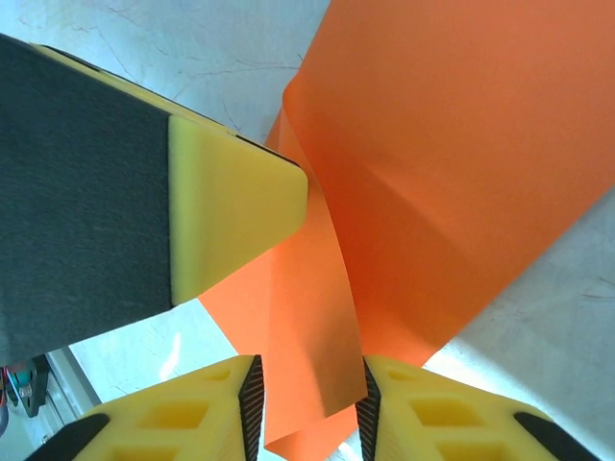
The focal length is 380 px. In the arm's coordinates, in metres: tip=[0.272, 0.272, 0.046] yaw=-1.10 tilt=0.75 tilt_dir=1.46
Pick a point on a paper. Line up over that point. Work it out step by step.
Paper: at (317, 317)
Spot straight below the gripper: (326, 363)
Error right in the image ≈ -0.003 m
Error up in the image ≈ 0.012 m
Image right, in the arm's axes = (cos(yaw), sin(yaw)) = (cos(-1.10), sin(-1.10)) = (0.454, -0.891)
Image up, in the arm's axes = (-sin(yaw), cos(yaw)) = (0.891, 0.454)
Move = error right · image right + error up · image up = -0.003 · (0.454, -0.891) + 0.012 · (0.891, 0.454) = (0.009, 0.008) m
Target = tip + move = (0.272, 0.272) + (0.009, 0.008) = (0.281, 0.280) m
Distance to move = √(0.009² + 0.008²) = 0.012 m
Lined up before moving (within 0.02 m)? 0.012 < 0.02, so yes
